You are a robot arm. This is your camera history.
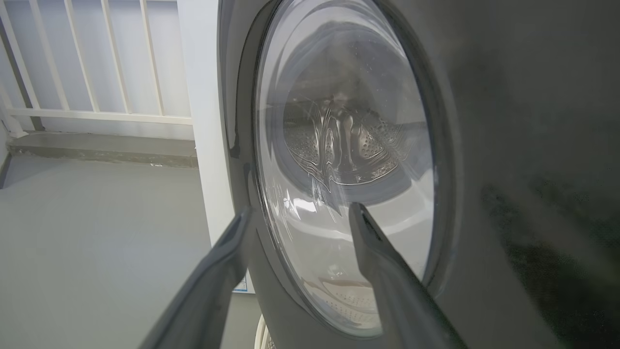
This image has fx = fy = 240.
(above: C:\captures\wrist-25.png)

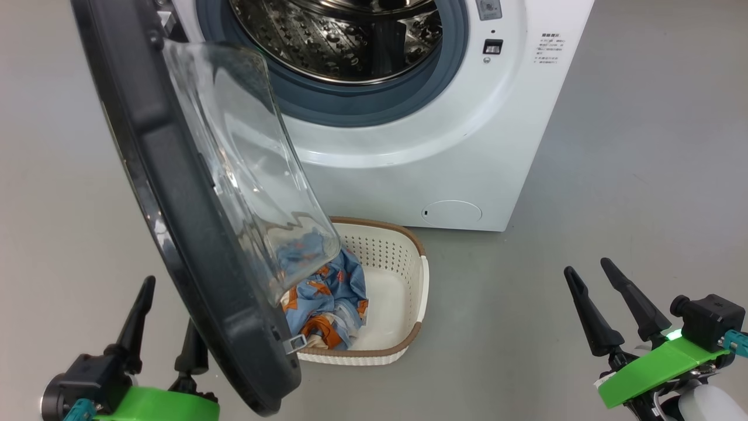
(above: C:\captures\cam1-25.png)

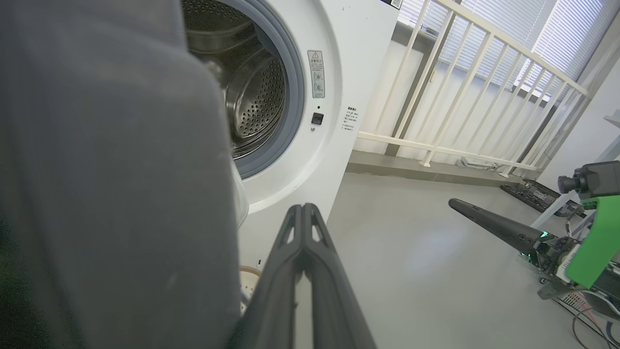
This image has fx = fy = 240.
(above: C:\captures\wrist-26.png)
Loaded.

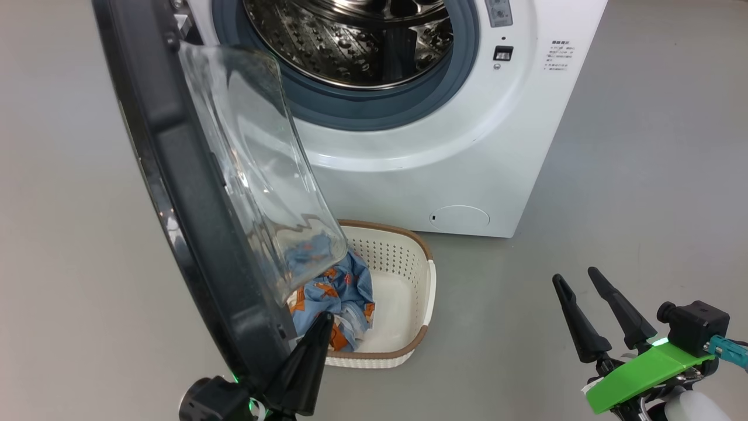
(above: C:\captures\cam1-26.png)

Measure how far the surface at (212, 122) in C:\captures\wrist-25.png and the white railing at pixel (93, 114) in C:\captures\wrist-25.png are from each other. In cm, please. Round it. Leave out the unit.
116
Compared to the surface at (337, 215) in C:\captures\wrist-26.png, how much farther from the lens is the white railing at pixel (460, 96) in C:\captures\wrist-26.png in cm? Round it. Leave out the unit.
32
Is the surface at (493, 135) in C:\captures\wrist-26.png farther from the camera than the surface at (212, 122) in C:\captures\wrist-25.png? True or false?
true
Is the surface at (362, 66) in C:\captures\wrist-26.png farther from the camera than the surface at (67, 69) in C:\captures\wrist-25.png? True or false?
false
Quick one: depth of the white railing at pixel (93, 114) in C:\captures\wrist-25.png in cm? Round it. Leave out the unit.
113
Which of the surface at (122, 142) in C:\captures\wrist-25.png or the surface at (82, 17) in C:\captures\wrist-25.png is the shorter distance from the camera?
surface at (82, 17) in C:\captures\wrist-25.png
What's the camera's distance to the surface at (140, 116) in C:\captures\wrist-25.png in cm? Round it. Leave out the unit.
114
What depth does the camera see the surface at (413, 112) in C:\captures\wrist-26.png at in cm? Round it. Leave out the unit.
135
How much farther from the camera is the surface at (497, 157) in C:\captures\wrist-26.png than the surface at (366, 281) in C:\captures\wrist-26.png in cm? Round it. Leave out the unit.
94
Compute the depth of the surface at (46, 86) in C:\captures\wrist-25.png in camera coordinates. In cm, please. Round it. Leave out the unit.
107
